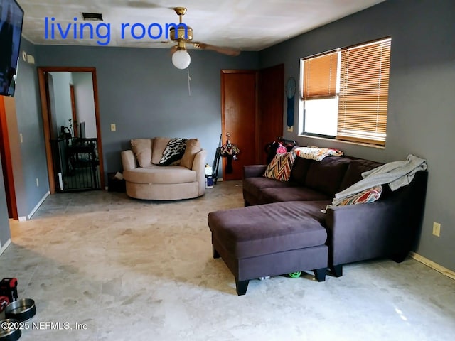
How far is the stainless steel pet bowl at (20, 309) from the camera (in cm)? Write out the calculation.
Endpoints: (4, 310), (36, 310)
True size: about 21.4 cm
Size in pixels = 36 - 4 = 32 px
Focal length: about 350 px
Depth = focal length * true size / size in pixels = 350 * 21.4 / 32 = 234.1 cm
